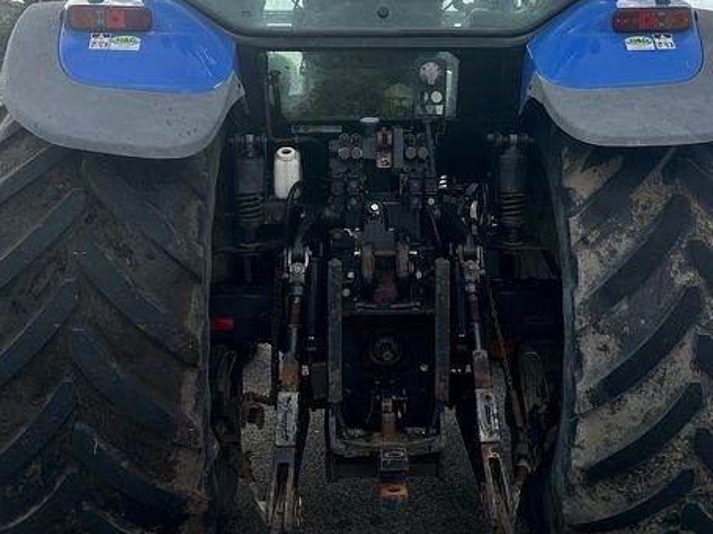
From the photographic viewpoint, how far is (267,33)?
112 inches

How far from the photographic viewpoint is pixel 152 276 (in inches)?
96.8

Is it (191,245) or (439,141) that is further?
(439,141)

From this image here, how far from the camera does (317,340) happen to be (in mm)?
2796

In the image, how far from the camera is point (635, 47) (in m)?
2.56

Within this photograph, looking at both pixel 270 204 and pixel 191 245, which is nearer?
pixel 191 245

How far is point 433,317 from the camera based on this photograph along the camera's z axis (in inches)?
107

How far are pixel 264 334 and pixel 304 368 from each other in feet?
0.65

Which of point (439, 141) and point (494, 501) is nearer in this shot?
point (494, 501)

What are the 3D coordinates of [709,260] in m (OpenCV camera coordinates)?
(0.91, -0.02, 2.45)

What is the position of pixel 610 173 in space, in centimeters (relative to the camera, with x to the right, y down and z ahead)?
(68, -25, 254)

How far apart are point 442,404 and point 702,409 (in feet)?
2.21

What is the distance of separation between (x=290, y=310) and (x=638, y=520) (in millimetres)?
1093

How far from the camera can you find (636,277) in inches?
97.2

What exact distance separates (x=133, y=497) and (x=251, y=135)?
3.53 feet

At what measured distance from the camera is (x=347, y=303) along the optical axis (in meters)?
2.71

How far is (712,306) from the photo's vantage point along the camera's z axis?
246 centimetres

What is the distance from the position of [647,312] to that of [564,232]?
30 cm

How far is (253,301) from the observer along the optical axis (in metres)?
2.89

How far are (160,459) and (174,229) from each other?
0.59 m

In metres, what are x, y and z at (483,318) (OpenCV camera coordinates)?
(0.37, 0.14, 2.79)
